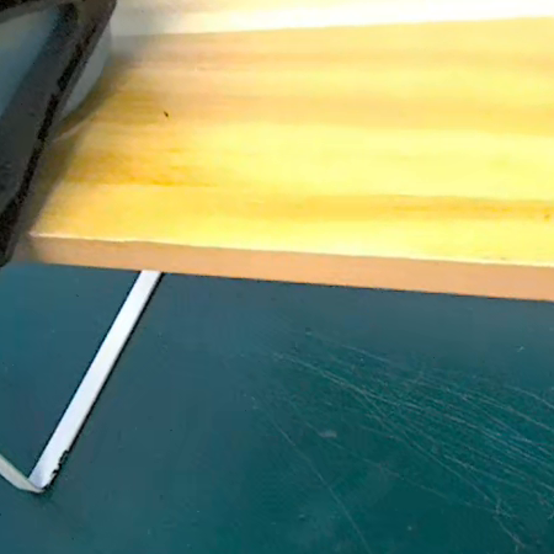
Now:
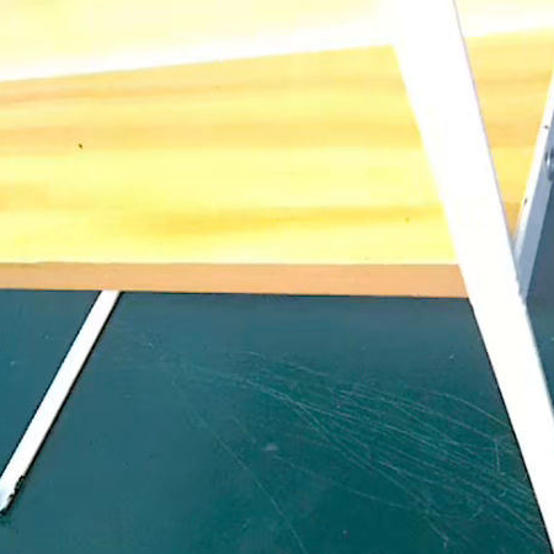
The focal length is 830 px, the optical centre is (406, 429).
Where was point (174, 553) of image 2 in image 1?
[226, 542]
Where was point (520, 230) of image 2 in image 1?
out of view
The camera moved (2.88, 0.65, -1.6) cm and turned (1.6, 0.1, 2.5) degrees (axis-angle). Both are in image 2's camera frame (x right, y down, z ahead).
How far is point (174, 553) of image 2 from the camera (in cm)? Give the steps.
Match in image 1: (226, 542)
Lens distortion: small, but non-square pixels can throw off triangulation
Depth ≈ 37.4 cm
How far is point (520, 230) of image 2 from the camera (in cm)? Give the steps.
Match in image 1: out of view, so can't triangulate
Depth ≈ 18.7 cm
